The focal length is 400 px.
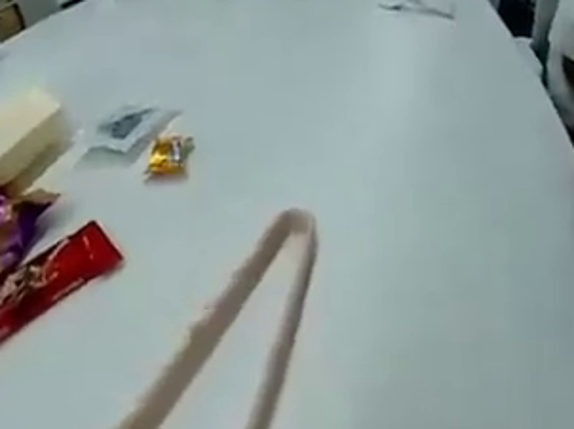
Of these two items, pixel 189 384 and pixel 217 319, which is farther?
pixel 217 319

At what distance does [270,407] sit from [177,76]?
328 mm

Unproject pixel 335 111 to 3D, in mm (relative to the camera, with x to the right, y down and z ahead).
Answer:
(37, -78, 293)

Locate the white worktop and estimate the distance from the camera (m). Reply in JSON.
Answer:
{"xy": [419, 205], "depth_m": 0.213}

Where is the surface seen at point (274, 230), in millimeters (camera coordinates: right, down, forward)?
(-6, 8, 200)

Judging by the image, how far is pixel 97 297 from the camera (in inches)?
6.80

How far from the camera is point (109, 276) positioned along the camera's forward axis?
7.16 inches

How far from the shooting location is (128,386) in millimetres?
139

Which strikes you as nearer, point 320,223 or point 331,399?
point 331,399

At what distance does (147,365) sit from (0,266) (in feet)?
0.336

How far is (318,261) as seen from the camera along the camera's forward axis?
0.185 metres

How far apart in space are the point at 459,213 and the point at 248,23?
41.2 cm

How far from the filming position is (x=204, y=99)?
0.321 meters

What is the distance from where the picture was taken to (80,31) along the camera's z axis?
64.9 cm

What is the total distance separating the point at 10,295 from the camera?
15.9cm

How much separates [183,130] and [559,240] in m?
0.258

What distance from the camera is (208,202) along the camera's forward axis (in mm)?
219

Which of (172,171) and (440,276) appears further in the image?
(172,171)
